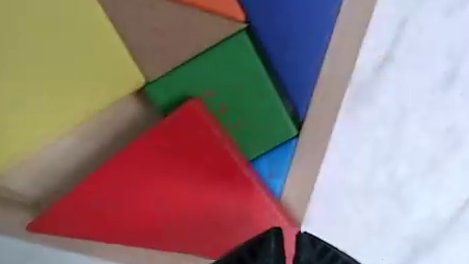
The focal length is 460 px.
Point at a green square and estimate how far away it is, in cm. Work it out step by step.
Position in the image: (225, 91)
Opposite edges: (193, 58), (250, 160)
Size in the image = √((250 − 193)² + (160 − 58)²) = 117 px
Actual size ≈ 3.7 cm
Depth = focal length × actual size / size in the image = 460 × 3.7 / 117 = 14.5 cm
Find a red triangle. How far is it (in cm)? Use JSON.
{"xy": [170, 194], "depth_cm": 15.2}
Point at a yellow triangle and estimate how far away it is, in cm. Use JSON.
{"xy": [37, 68], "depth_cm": 13.7}
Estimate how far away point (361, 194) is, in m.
0.163
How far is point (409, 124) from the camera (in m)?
0.157
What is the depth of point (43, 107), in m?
0.141
